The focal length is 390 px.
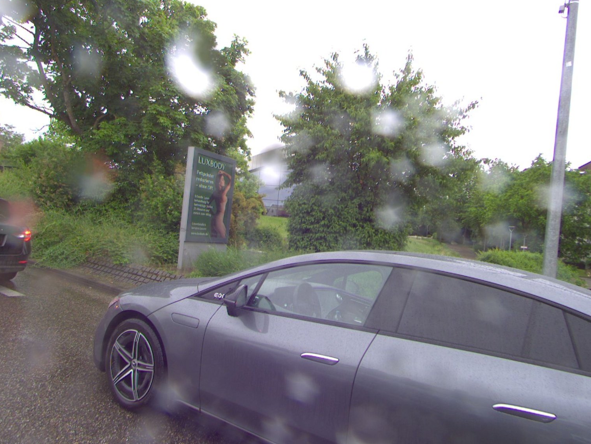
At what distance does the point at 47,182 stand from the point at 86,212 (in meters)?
1.66

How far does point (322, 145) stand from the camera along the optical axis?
6.87 m

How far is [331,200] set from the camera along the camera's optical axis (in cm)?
739

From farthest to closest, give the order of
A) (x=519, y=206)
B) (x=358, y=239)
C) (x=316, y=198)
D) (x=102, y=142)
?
(x=519, y=206) > (x=102, y=142) > (x=316, y=198) > (x=358, y=239)

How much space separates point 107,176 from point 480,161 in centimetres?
927

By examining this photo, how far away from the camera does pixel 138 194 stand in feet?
34.3

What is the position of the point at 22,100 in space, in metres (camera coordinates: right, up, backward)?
(-10.29, 4.38, -14.45)

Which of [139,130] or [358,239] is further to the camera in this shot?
[139,130]

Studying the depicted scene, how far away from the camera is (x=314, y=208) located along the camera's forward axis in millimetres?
7548

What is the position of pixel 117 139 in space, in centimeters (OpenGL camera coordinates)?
(-473, 212, -1026)

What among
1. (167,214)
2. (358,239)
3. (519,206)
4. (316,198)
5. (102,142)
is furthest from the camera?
(519,206)

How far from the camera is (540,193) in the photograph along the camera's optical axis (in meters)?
36.9

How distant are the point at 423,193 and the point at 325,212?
2.12 metres

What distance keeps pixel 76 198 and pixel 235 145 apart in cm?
568

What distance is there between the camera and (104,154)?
10.8 metres

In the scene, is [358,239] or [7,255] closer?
[7,255]

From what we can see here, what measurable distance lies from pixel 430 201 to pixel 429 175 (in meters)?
0.55

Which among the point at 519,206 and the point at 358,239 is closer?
the point at 358,239

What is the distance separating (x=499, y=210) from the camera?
42.1 metres

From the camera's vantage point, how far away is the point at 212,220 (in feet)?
28.7

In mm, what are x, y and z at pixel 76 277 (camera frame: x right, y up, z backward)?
(-4462, -1081, -7789)

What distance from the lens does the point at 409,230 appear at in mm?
8450

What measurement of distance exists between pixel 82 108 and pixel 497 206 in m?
39.1
